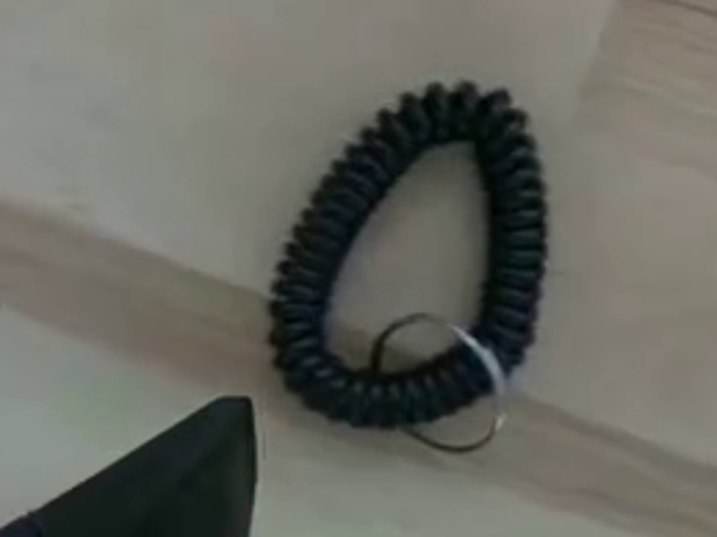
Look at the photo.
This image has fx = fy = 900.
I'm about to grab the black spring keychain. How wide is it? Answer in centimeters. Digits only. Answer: 4.1
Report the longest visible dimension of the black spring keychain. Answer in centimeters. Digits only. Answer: 5.7
